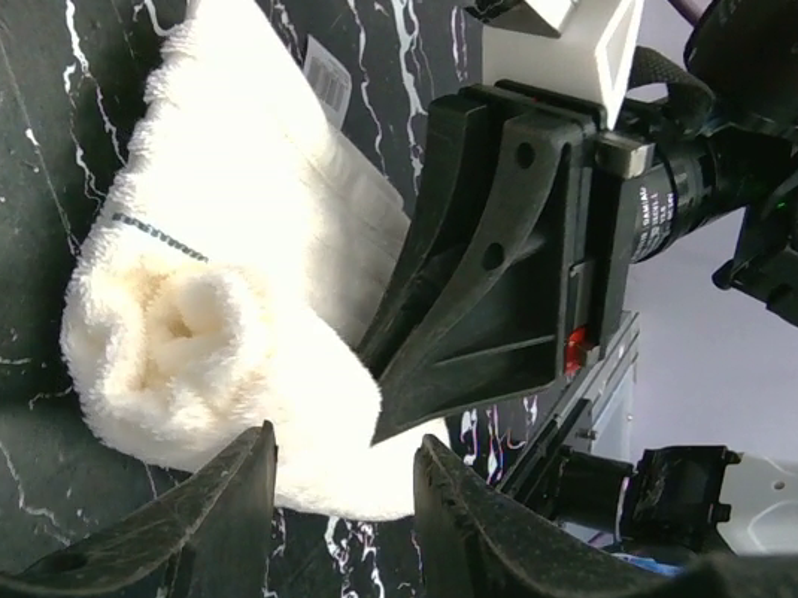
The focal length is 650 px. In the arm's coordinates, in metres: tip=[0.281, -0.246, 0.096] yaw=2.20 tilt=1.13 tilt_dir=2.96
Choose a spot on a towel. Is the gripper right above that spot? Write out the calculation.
Towel: pixel (243, 372)
Where the gripper would land: (216, 418)
Offset right in the image ≈ 0.003 m
Offset up in the image ≈ 0.013 m
Image right, in the arm's axes = (cos(yaw), sin(yaw)) = (cos(2.20), sin(2.20)) = (-0.589, 0.808)
Image up, in the arm's axes = (-sin(yaw), cos(yaw)) = (-0.808, -0.589)
Move = offset right * image right + offset up * image up = 0.003 * (-0.589, 0.808) + 0.013 * (-0.808, -0.589) = (-0.012, -0.005) m
New position = tip + move = (0.281, -0.246) + (-0.012, -0.005) = (0.269, -0.251) m
Distance to move = sqrt((-0.012)^2 + (-0.005)^2) = 0.013 m
Lined up (within 0.02 m)? 0.013 < 0.02, so yes
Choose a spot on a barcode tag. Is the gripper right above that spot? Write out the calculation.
Barcode tag: pixel (327, 75)
Where the gripper would land: (216, 418)
Offset right in the image ≈ 0.104 m
Offset up in the image ≈ 0.110 m
Image right, in the arm's axes = (cos(yaw), sin(yaw)) = (cos(2.20), sin(2.20)) = (-0.589, 0.808)
Image up, in the arm's axes = (-sin(yaw), cos(yaw)) = (-0.808, -0.589)
Move = offset right * image right + offset up * image up = 0.104 * (-0.589, 0.808) + 0.110 * (-0.808, -0.589) = (-0.150, 0.019) m
New position = tip + move = (0.281, -0.246) + (-0.150, 0.019) = (0.131, -0.227) m
Distance to move = sqrt((-0.150)^2 + 0.019^2) = 0.151 m
Lined up (within 0.02 m)? 0.151 >= 0.02, so no
